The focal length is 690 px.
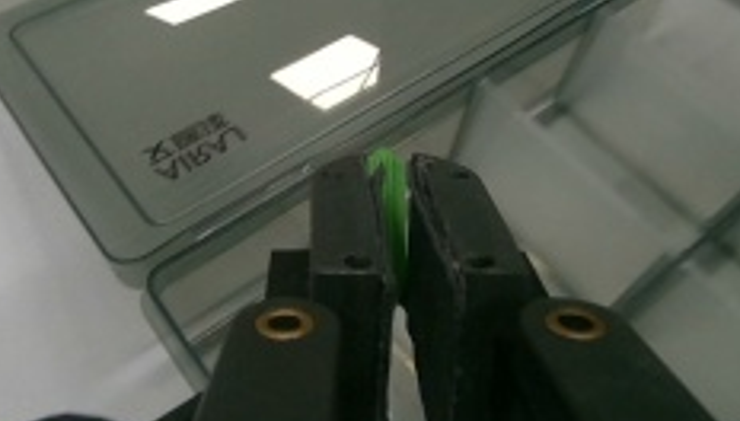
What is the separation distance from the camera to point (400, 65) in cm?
22.6

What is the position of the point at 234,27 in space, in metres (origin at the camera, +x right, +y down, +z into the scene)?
(-0.046, -0.062, 0.228)

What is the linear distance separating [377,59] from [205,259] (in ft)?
0.33

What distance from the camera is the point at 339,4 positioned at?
0.24 metres

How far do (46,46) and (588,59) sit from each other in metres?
0.17

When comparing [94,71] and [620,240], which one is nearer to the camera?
[620,240]

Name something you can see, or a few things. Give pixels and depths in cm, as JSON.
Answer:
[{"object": "lid", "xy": [314, 33], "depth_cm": 23.0}]

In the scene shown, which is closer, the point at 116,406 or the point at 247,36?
the point at 116,406

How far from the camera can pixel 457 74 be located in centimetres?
18.4

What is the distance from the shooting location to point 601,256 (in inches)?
6.98

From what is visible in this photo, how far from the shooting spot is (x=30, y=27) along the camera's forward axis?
0.21 meters

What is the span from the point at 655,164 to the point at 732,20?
51 millimetres

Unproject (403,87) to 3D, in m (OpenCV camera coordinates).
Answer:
(0.010, -0.040, 0.223)

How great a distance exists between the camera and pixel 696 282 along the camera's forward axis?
15.7 centimetres

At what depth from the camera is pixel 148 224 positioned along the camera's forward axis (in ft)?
0.55

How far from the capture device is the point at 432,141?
0.20 m

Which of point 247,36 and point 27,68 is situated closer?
point 27,68

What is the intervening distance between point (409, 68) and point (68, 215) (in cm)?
11.5
